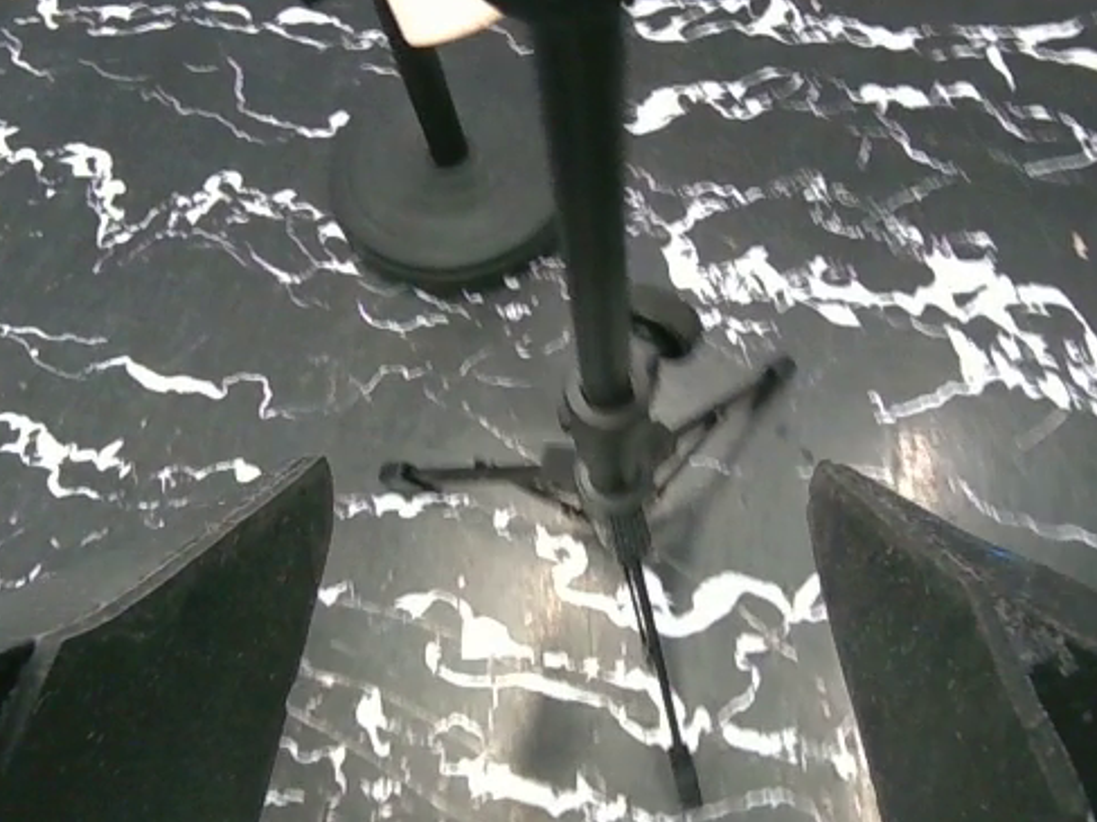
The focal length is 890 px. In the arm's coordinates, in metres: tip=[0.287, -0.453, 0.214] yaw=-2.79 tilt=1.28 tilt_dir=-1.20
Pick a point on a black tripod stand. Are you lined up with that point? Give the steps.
Black tripod stand: at (620, 462)
Spot straight below the gripper: (607, 630)
Gap right in the picture ≈ 0.008 m
Gap up in the picture ≈ 0.018 m
Picture right, in the arm's axes = (cos(yaw), sin(yaw)) = (cos(-2.79), sin(-2.79)) = (-0.939, -0.344)
Picture up, in the arm's axes = (-sin(yaw), cos(yaw)) = (0.344, -0.939)
Move = gap right · picture right + gap up · picture up = 0.008 · (-0.939, -0.344) + 0.018 · (0.344, -0.939) = (-0.001, -0.020) m
Target = tip + move = (0.287, -0.453) + (-0.001, -0.020) = (0.286, -0.473) m
Length of the move = √((-0.001)² + (-0.020)²) = 0.02002 m
Lined up (within 0.02 m)? 0.02002 ≥ 0.02, so no
